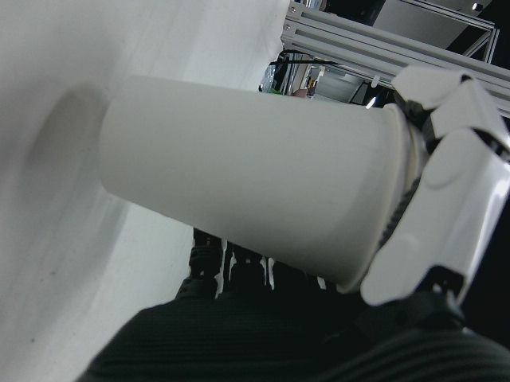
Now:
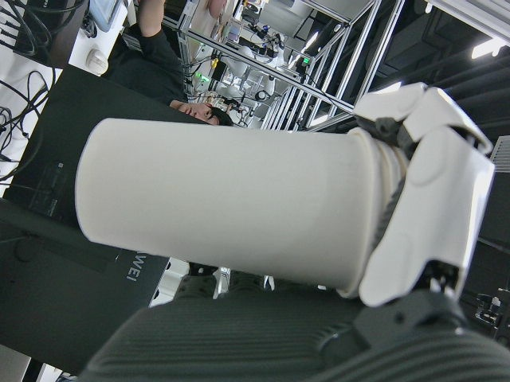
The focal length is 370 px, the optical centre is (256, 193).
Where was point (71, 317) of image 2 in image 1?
out of view
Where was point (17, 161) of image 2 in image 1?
hidden
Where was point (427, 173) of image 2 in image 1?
moved
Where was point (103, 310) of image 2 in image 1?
out of view
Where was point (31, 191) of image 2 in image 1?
hidden
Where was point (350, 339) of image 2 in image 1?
on the gripper
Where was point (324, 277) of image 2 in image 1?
moved
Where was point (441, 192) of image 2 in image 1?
moved
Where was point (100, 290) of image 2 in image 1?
out of view
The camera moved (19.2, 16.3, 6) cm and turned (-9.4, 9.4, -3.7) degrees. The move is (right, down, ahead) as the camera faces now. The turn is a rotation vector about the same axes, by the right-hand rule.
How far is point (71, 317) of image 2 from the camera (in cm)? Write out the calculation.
Match in image 1: out of view, so can't triangulate
Depth ≈ 67.7 cm
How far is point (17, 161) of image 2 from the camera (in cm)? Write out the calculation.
Match in image 1: hidden, so can't triangulate
Depth ≈ 73.8 cm
